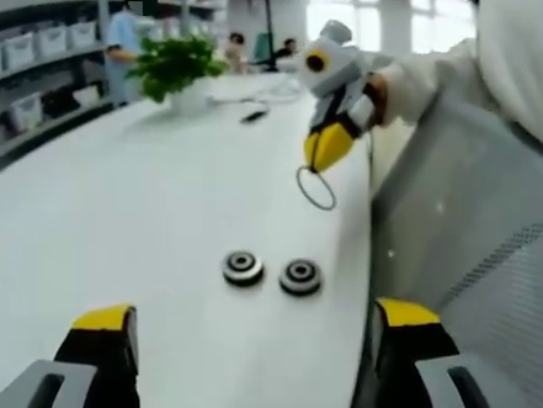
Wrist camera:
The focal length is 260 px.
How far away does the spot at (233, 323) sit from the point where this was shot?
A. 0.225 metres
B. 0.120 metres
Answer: A. 0.225 metres
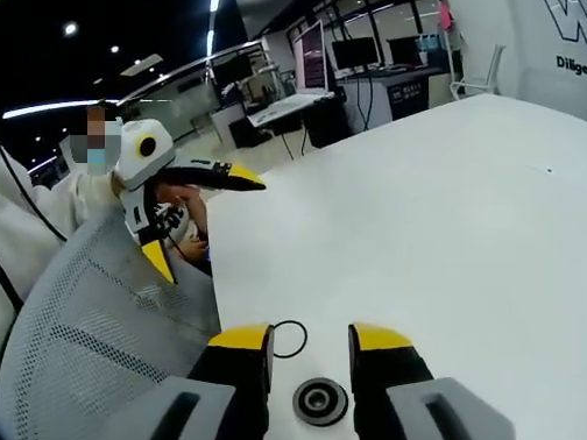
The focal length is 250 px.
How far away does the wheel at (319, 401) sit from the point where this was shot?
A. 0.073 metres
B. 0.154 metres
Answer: B. 0.154 metres
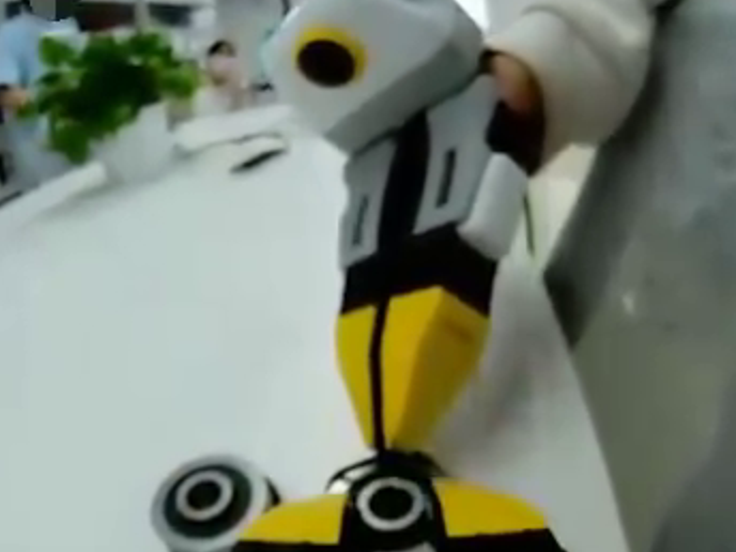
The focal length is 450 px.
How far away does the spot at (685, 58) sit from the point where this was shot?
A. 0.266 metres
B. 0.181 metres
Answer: B. 0.181 metres
